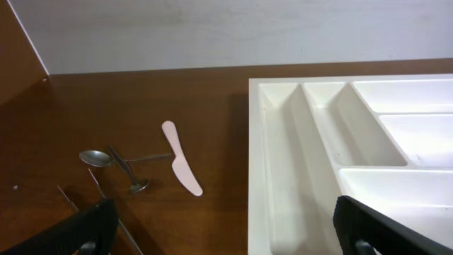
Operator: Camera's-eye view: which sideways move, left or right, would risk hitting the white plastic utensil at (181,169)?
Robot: Left
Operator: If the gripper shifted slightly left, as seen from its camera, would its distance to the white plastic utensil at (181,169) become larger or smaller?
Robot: Smaller
